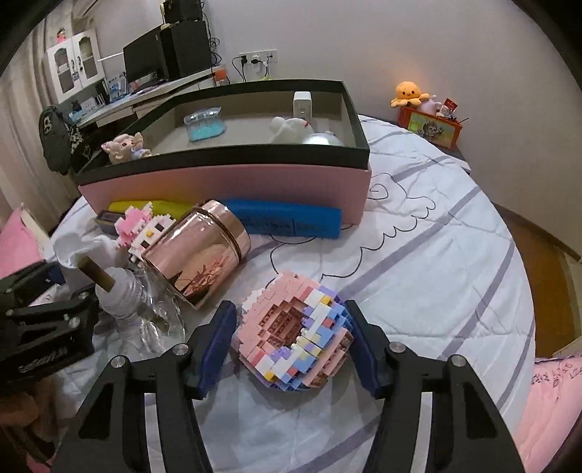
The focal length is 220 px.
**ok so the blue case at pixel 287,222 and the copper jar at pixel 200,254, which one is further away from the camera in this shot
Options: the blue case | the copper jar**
the blue case

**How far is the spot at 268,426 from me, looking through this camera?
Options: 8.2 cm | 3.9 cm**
8.2 cm

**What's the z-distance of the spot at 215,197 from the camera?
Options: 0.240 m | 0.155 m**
0.155 m

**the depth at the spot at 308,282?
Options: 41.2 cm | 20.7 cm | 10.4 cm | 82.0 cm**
10.4 cm

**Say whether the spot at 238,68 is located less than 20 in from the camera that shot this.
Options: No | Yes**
No

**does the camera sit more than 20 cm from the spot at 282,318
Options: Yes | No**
No

